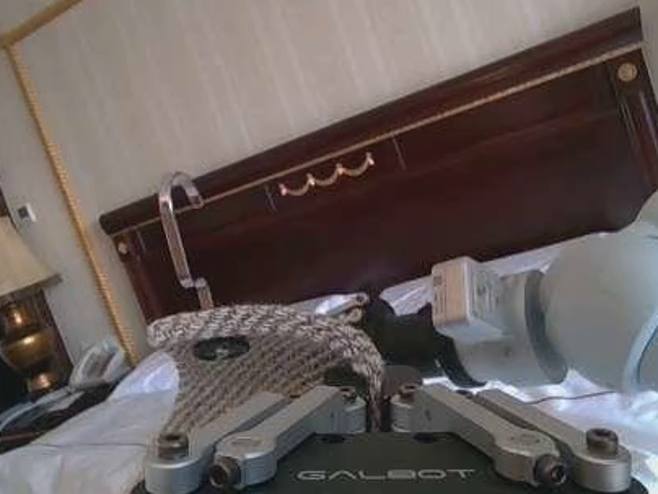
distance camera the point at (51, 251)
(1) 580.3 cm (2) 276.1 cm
(2) 276.1 cm
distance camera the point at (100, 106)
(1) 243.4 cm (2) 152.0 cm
(1) 243.4 cm
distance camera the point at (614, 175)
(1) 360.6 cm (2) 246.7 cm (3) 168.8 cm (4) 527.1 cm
(3) 168.8 cm
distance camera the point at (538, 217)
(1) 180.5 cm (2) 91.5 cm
(1) 180.5 cm
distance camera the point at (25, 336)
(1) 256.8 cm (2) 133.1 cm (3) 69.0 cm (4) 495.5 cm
(1) 256.8 cm
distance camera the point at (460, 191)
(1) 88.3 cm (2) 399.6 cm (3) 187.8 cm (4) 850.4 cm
(3) 187.8 cm
